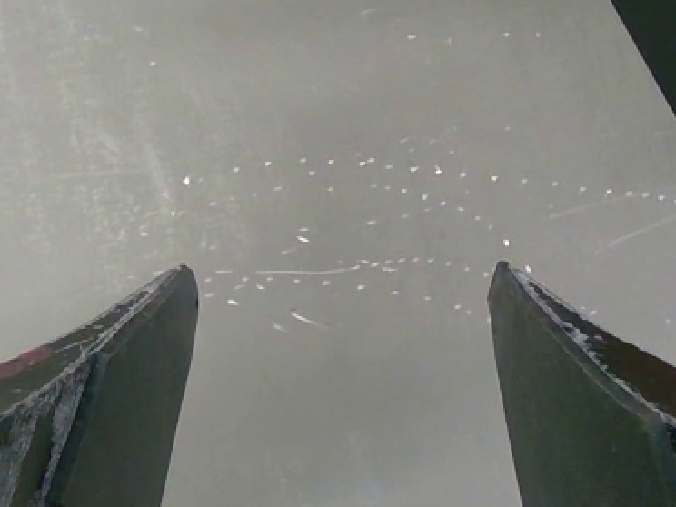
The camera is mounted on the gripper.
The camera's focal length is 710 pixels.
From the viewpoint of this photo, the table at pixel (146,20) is 31.5 cm away.
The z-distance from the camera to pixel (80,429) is 8.8 cm.
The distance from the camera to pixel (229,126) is 31.7 cm.
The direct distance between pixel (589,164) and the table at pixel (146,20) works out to 21.9 cm.
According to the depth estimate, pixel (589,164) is 34.0 cm from the camera.
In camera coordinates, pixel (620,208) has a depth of 34.1 cm.
